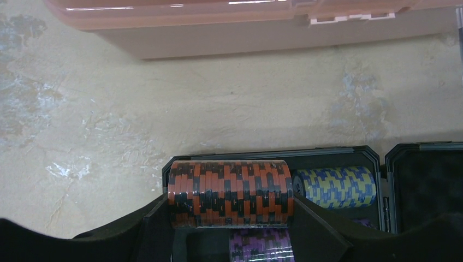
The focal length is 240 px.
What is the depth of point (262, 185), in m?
0.124
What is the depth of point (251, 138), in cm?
27.4
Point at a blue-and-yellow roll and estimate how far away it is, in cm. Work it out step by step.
Position in the image: (339, 188)
Endpoints: (333, 168), (335, 208)
Size in pixels = √((335 − 333)² + (208 − 168)²) = 40 px
Actual size ≈ 3.6 cm
Depth = focal length × actual size / size in pixels = 240 × 3.6 / 40 = 21.6 cm
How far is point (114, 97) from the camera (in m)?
0.264
